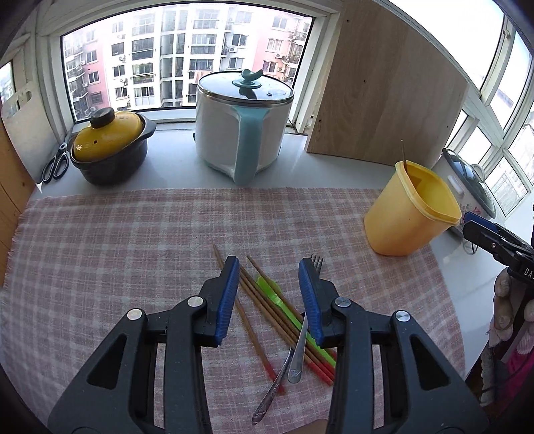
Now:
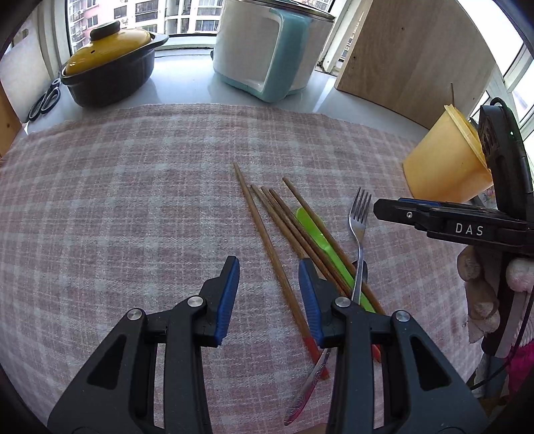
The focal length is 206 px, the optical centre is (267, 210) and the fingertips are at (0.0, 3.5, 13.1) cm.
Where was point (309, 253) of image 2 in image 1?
[266, 308]
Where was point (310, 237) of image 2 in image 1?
[267, 297]
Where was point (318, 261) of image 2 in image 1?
[273, 313]
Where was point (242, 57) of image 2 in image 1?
[215, 146]
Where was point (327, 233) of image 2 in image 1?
[281, 293]
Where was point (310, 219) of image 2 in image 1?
[267, 284]
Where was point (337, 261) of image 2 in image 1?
[288, 313]
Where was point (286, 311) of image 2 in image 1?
[251, 347]
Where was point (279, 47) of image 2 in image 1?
[240, 142]
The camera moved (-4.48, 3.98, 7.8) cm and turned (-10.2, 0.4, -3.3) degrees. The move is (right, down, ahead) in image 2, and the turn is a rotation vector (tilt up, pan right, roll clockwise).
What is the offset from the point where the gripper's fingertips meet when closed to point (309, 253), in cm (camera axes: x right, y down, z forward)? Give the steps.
Match in image 1: (266, 308)
Lens distortion: small
Without the rotation = (266, 308) rotated by (10.2, -0.4, 3.3) degrees = (260, 266)
Disparity in x = 260 − 309 = -49 px
Pixels from centre = 260 − 267 = -7 px
Depth = (focal length × move right − pixels from centre × move ahead) ÷ disparity = (206 × (-4.48) − (-7) × 7.8) ÷ (-49) = (-922.88 − (-54.6)) ÷ (-49) = -868.28 ÷ (-49) = 17.7 cm
Right of the camera = (x − centre x) × depth ÷ focal length = (309 − 267) × 17.7 ÷ 206 = 3.6 cm
Down from the camera = (y − centre y) × depth ÷ focal length = (253 − 210) × 17.7 ÷ 206 = 3.7 cm
Offset = (right, down, depth) − fingertips = (3.6, 3.7, 17.7) − (0.0, 3.5, 13.1) = (3.6, 0.2, 4.6) cm
Between the fingers? no
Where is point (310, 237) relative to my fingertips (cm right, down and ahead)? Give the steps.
Match in image 1: (267, 297)
Lens distortion: small
Without the rotation = (267, 297) rotated by (10.2, -0.4, 3.3) degrees = (262, 256)
Disparity in x = 262 − 310 = -48 px
Pixels from centre = 262 − 267 = -5 px
Depth = (focal length × move right − pixels from centre × move ahead) ÷ disparity = (206 × (-4.48) − (-5) × 7.8) ÷ (-48) = (-922.88 − (-39)) ÷ (-48) = -883.88 ÷ (-48) = 18.4 cm
Right of the camera = (x − centre x) × depth ÷ focal length = (310 − 267) × 18.4 ÷ 206 = 3.8 cm
Down from the camera = (y − centre y) × depth ÷ focal length = (237 − 210) × 18.4 ÷ 206 = 2.4 cm
Offset = (right, down, depth) − fingertips = (3.8, 2.4, 18.4) − (0.0, 3.5, 13.1) = (3.8, -1.1, 5.3) cm
Between the fingers? no
